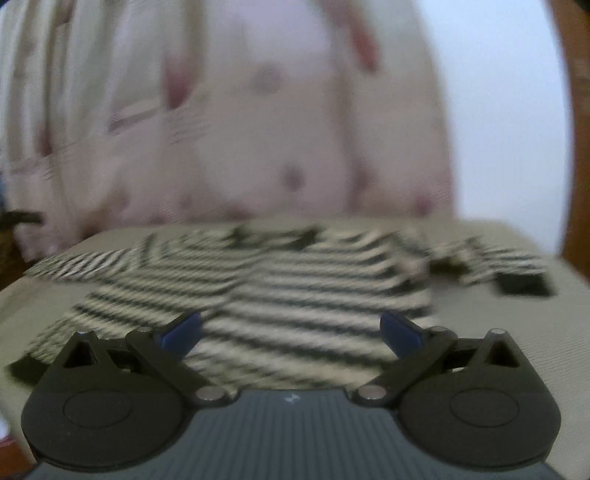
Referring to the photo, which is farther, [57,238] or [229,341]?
[57,238]

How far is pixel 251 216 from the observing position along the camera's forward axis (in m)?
0.692

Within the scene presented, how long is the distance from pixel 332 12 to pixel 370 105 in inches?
9.81

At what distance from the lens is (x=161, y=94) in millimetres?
606

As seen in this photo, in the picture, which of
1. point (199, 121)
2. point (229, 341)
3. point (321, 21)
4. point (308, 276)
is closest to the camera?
point (229, 341)

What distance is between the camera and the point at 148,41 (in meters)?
0.540

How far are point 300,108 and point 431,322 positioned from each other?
520mm

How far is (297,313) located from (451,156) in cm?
52.9

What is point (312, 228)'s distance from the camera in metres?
0.547

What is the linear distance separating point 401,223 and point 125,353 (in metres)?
0.566

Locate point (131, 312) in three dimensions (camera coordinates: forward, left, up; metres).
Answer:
(0.308, 0.204, -0.088)

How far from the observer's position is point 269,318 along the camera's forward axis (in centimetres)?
28.9

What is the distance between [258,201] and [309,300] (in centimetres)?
41.3

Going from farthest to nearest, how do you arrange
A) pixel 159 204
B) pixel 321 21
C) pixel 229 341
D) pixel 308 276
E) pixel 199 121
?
pixel 159 204 > pixel 199 121 > pixel 321 21 > pixel 308 276 > pixel 229 341

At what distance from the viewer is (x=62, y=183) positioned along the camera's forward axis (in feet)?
2.176

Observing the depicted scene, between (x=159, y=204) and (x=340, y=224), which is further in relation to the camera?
(x=159, y=204)

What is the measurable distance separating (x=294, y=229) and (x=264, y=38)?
46.1cm

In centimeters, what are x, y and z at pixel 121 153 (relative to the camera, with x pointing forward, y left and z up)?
(68.4, 50.4, 27.6)

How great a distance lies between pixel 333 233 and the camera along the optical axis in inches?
20.14

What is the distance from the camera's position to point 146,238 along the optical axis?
0.590 metres

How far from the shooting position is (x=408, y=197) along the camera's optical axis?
596mm

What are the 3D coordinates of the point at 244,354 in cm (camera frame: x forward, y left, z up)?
(23.8, 4.1, -10.1)

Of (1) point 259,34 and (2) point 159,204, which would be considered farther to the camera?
(2) point 159,204
